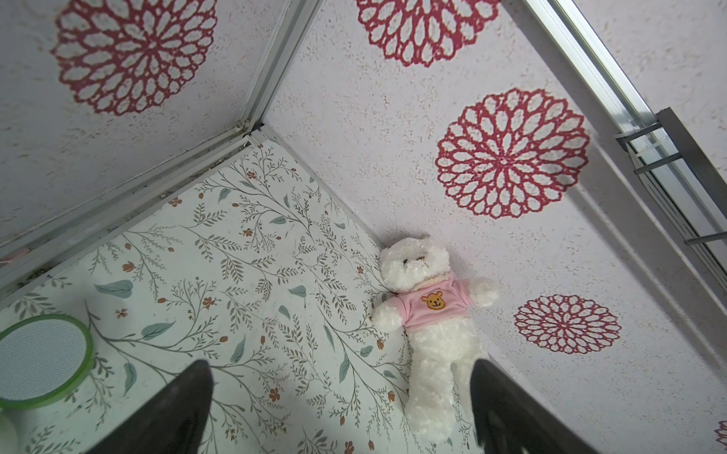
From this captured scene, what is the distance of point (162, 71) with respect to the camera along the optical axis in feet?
0.943

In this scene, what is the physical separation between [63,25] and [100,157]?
156 mm

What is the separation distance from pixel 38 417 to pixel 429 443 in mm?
474

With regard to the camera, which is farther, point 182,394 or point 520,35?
point 520,35

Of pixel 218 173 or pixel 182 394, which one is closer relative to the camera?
pixel 182 394

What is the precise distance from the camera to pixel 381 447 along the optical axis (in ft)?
1.285

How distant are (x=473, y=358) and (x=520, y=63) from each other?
1.362ft

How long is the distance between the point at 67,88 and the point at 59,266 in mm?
171

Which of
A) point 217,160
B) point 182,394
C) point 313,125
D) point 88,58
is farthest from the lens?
point 313,125

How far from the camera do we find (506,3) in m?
0.342

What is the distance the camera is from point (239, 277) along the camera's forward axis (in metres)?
0.367

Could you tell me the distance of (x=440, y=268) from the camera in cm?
50.5

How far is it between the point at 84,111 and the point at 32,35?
8.3cm

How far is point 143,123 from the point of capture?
317 millimetres

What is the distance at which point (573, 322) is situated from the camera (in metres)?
0.571

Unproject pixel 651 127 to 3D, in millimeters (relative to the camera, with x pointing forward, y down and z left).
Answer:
(331, -107, -328)

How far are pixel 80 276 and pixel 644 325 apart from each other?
844 millimetres

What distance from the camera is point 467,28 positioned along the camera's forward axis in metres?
0.368

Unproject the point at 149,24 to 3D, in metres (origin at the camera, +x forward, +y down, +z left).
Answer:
(0.238, -0.180, 0.202)

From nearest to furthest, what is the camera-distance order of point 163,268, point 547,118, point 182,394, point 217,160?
1. point 182,394
2. point 163,268
3. point 547,118
4. point 217,160

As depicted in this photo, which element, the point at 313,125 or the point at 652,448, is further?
the point at 652,448

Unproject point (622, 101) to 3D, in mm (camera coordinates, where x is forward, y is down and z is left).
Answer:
(335, -138, -301)

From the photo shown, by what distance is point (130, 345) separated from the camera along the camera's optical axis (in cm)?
26.6
